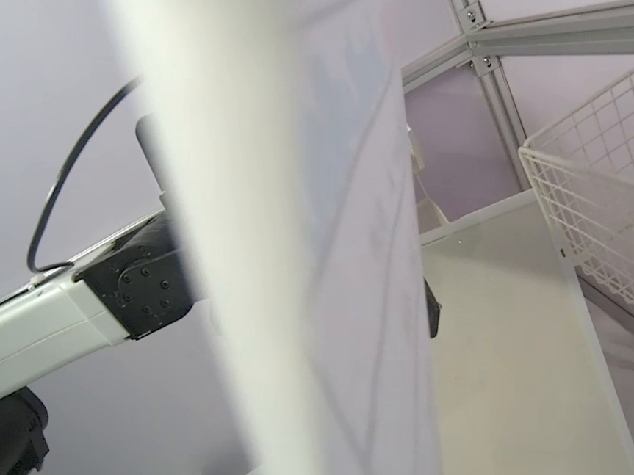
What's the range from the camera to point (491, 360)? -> 46.6 cm
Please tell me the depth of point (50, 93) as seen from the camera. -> 73.2 cm
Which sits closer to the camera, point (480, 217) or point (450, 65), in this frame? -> point (480, 217)
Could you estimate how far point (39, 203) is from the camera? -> 77.1 cm
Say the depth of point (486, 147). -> 75.9 cm
